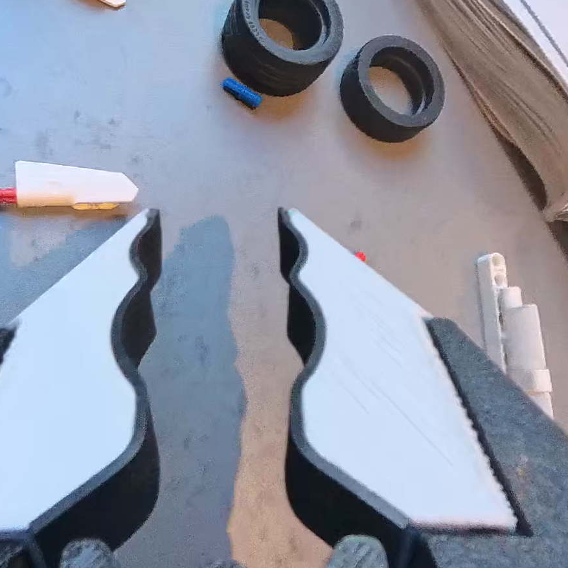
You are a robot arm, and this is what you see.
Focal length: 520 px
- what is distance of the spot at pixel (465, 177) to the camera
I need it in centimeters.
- 24.1 centimeters
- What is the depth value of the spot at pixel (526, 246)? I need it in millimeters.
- 247 millimeters
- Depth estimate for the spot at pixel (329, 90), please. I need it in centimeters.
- 22.0 centimeters
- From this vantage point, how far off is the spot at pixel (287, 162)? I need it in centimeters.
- 20.5 centimeters
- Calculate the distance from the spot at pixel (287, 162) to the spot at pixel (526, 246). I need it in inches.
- 4.6 inches
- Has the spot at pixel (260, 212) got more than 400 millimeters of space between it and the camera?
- nope
